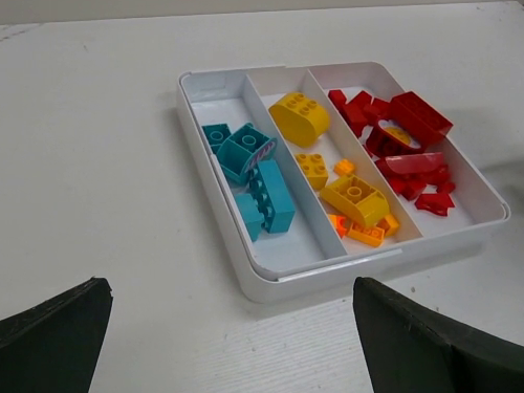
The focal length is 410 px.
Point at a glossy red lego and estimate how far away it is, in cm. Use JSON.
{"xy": [420, 119], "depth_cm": 43.0}
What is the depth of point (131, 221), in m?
0.376
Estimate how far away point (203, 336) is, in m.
0.325
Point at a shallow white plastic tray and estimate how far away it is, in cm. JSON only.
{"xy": [312, 246], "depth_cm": 37.8}
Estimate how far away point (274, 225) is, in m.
0.370
